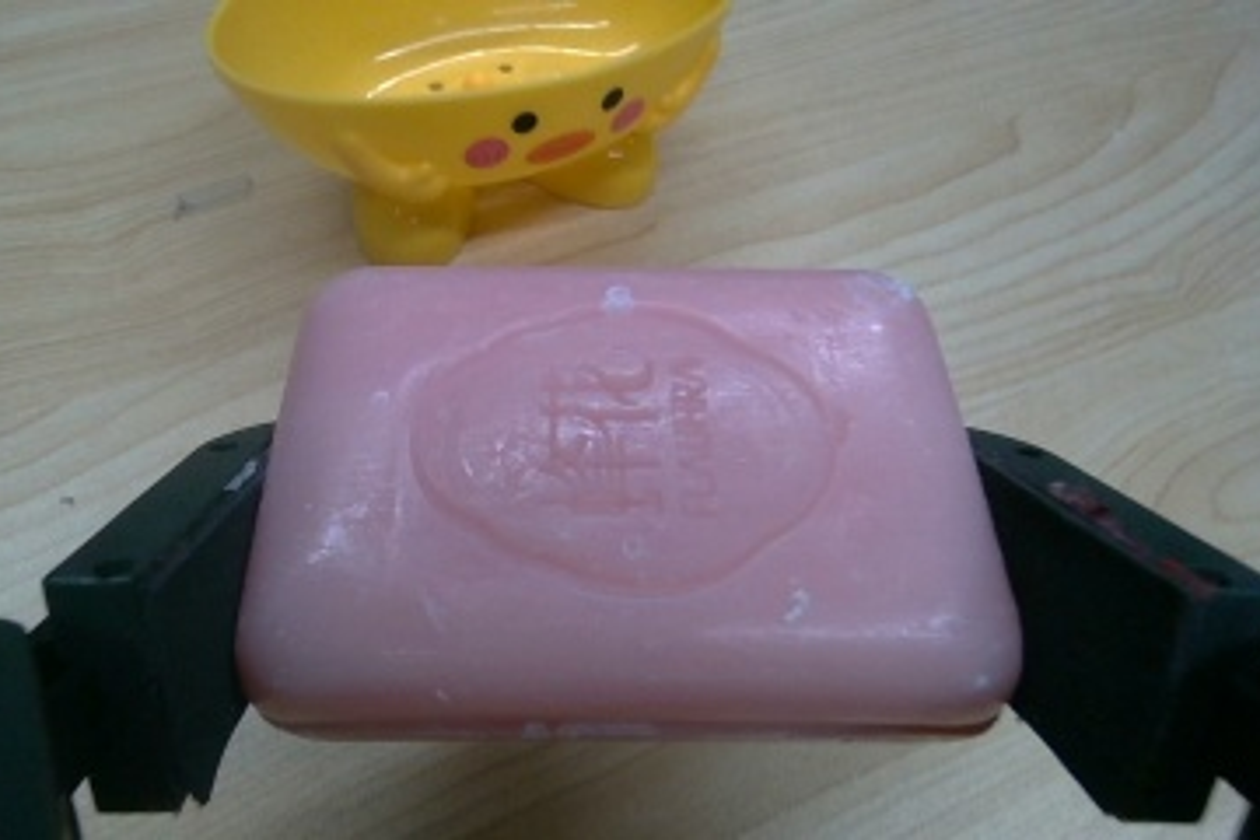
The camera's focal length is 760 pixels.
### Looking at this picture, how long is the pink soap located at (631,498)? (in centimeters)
roughly 7.3 cm

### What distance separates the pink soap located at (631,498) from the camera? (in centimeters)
roughly 7.6 cm

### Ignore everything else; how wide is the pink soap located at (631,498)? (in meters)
roughly 0.050 m

